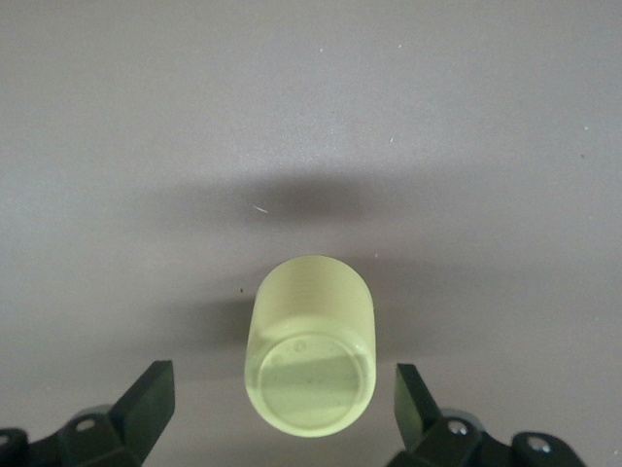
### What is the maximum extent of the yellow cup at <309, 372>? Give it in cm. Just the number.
9.8

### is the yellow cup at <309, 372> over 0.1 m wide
No

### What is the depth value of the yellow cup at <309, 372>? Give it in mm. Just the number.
155

